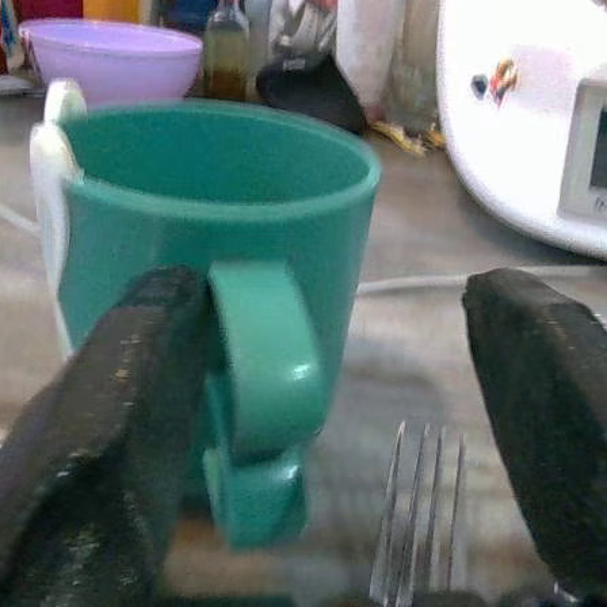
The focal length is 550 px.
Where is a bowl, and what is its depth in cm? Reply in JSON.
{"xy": [123, 64], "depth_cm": 40.4}
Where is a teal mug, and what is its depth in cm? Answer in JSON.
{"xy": [247, 213], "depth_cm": 10.0}
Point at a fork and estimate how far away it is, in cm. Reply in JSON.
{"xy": [422, 553], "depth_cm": 14.3}
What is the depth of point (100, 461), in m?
0.056
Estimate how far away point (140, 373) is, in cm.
6.4
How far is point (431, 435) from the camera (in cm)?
18.2
